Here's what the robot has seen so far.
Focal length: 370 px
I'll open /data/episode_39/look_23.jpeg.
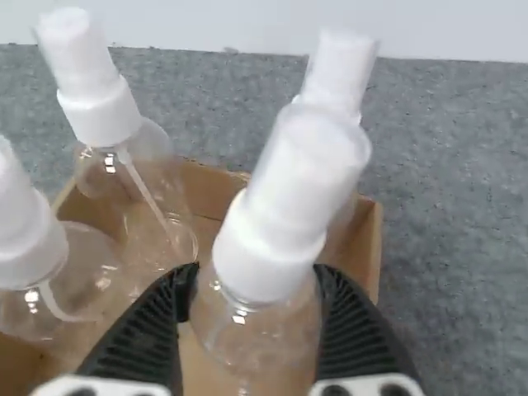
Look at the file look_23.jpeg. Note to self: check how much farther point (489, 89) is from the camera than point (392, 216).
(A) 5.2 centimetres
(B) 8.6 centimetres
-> (B) 8.6 centimetres
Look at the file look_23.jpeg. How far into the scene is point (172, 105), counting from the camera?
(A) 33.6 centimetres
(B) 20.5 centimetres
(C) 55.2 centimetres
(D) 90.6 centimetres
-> (A) 33.6 centimetres
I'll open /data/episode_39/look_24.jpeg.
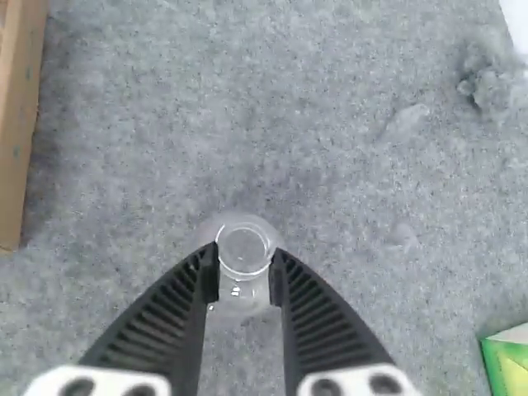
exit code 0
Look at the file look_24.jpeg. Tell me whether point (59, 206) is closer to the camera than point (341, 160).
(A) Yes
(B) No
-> (A) Yes
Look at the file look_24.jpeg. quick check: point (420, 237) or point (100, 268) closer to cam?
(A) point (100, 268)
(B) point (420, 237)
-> (A) point (100, 268)
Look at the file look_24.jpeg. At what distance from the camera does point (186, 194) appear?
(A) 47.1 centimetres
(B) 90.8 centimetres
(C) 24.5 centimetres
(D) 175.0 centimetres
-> (C) 24.5 centimetres
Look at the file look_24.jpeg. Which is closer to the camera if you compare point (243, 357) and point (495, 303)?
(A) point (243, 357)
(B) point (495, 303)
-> (A) point (243, 357)
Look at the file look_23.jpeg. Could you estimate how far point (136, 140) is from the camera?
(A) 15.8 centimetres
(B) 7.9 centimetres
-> (A) 15.8 centimetres
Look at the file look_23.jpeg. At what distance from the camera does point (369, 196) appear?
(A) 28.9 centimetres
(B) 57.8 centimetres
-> (A) 28.9 centimetres
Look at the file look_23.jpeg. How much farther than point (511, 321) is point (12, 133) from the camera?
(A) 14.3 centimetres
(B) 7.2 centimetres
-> (B) 7.2 centimetres
